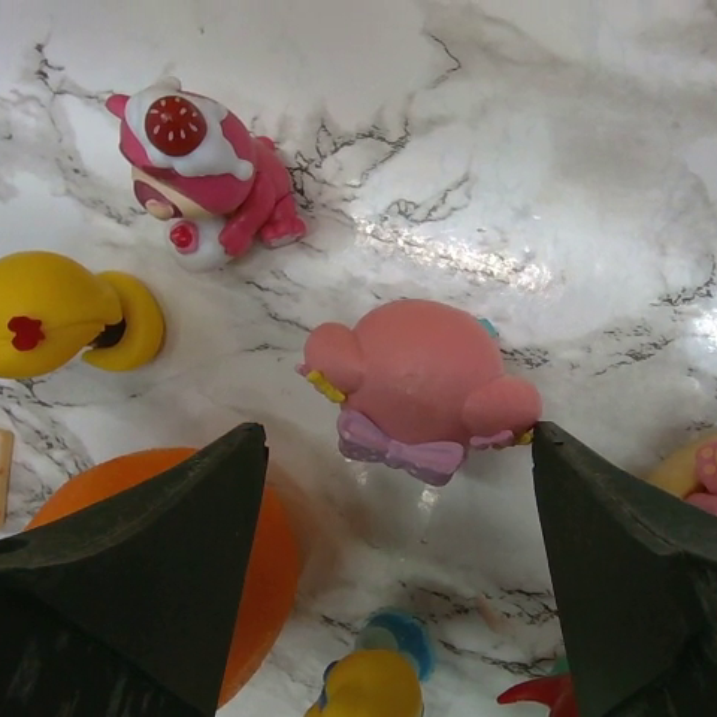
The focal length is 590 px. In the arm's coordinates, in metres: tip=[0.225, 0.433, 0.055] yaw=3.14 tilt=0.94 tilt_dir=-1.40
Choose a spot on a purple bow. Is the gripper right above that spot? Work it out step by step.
Purple bow: at (402, 447)
Spot straight below the gripper: (396, 439)
Error right in the picture ≈ 0.005 m
Error up in the picture ≈ -0.001 m
Picture right, in the arm's axes = (cos(yaw), sin(yaw)) = (cos(3.14), sin(3.14)) = (-1.000, 0.002)
Picture up, in the arm's axes = (-sin(yaw), cos(yaw)) = (-0.002, -1.000)
Move = error right × picture right + error up × picture up = 0.005 × (-1.000, 0.002) + (-0.001) × (-0.002, -1.000) = (-0.005, 0.001) m
Goal = tip + move = (0.225, 0.433) + (-0.005, 0.001) = (0.220, 0.434) m
Distance to move = √((-0.005)² + 0.001²) = 0.005 m
Lined up (within 0.02 m)? 0.005 < 0.02, so yes
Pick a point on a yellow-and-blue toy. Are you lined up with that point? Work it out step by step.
Yellow-and-blue toy: at (380, 671)
Spot straight below the gripper: (396, 439)
Error right in the picture ≈ -0.006 m
Error up in the picture ≈ -0.060 m
Picture right, in the arm's axes = (cos(yaw), sin(yaw)) = (cos(3.14), sin(3.14)) = (-1.000, 0.002)
Picture up, in the arm's axes = (-sin(yaw), cos(yaw)) = (-0.002, -1.000)
Move = error right × picture right + error up × picture up = -0.006 × (-1.000, 0.002) + (-0.060) × (-0.002, -1.000) = (0.006, 0.060) m
Goal = tip + move = (0.225, 0.433) + (0.006, 0.060) = (0.231, 0.493) m
Distance to move = √(0.006² + 0.060²) = 0.060 m
Lined up (within 0.02 m)? 0.060 ≥ 0.02, so no
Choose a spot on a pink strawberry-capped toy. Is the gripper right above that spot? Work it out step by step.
Pink strawberry-capped toy: at (200, 172)
Spot straight below the gripper: (396, 439)
Error right in the picture ≈ -0.045 m
Error up in the picture ≈ 0.067 m
Picture right, in the arm's axes = (cos(yaw), sin(yaw)) = (cos(3.14), sin(3.14)) = (-1.000, 0.002)
Picture up, in the arm's axes = (-sin(yaw), cos(yaw)) = (-0.002, -1.000)
Move = error right × picture right + error up × picture up = -0.045 × (-1.000, 0.002) + 0.067 × (-0.002, -1.000) = (0.045, -0.067) m
Goal = tip + move = (0.225, 0.433) + (0.045, -0.067) = (0.270, 0.366) m
Distance to move = √(0.045² + (-0.067)²) = 0.081 m
Lined up (within 0.02 m)? 0.081 ≥ 0.02, so no
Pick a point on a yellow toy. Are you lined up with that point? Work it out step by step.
Yellow toy: at (51, 312)
Spot straight below the gripper: (396, 439)
Error right in the picture ≈ -0.094 m
Error up in the picture ≈ 0.034 m
Picture right, in the arm's axes = (cos(yaw), sin(yaw)) = (cos(3.14), sin(3.14)) = (-1.000, 0.002)
Picture up, in the arm's axes = (-sin(yaw), cos(yaw)) = (-0.002, -1.000)
Move = error right × picture right + error up × picture up = -0.094 × (-1.000, 0.002) + 0.034 × (-0.002, -1.000) = (0.094, -0.034) m
Goal = tip + move = (0.225, 0.433) + (0.094, -0.034) = (0.319, 0.399) m
Distance to move = √(0.094² + (-0.034)²) = 0.100 m
Lined up (within 0.02 m)? 0.100 ≥ 0.02, so no
